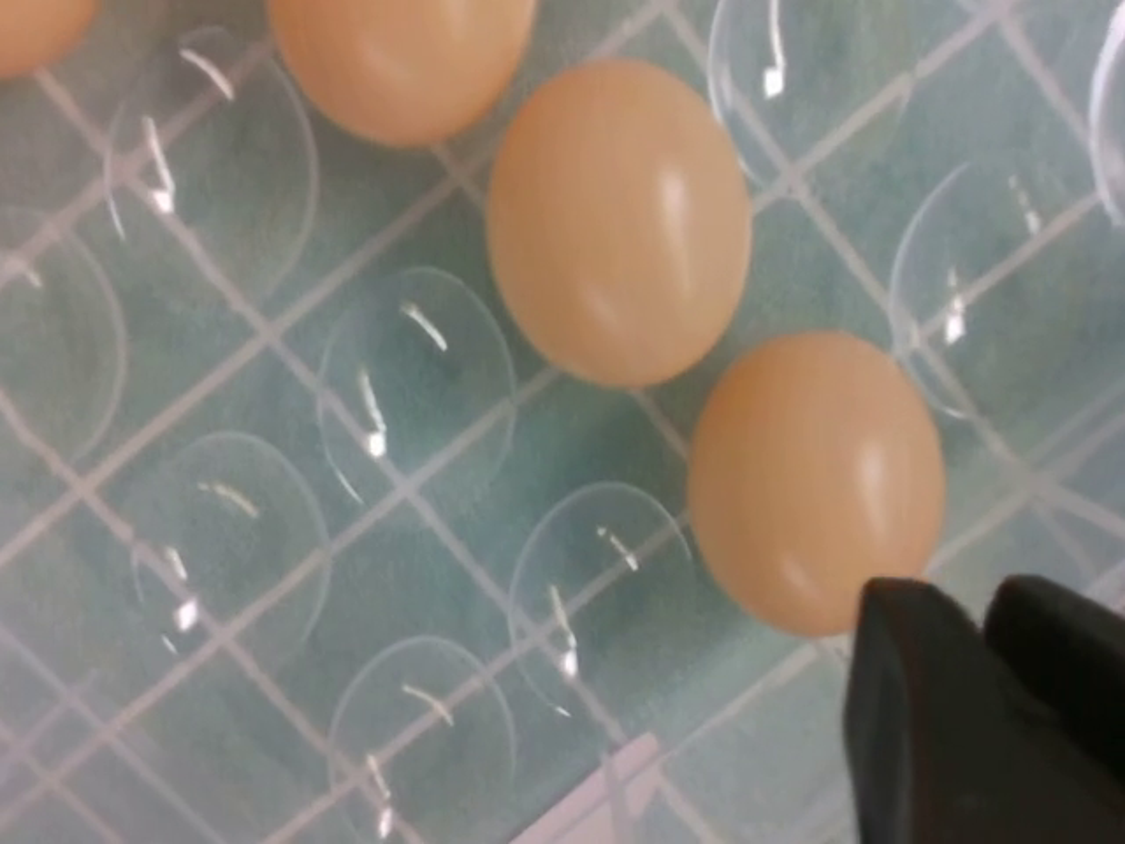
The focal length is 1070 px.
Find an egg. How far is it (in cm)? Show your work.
Pixel: (818, 470)
Edge pixels: (706, 565), (918, 396)
Size in the image = √((918 - 706)² + (565 - 396)²) = 271 px
True size ≈ 4.5 cm
Depth = focal length × true size / size in the image = 1070 × 4.5 / 271 = 17.8 cm
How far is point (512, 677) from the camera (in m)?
0.21
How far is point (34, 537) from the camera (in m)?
0.21
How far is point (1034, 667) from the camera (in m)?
0.11
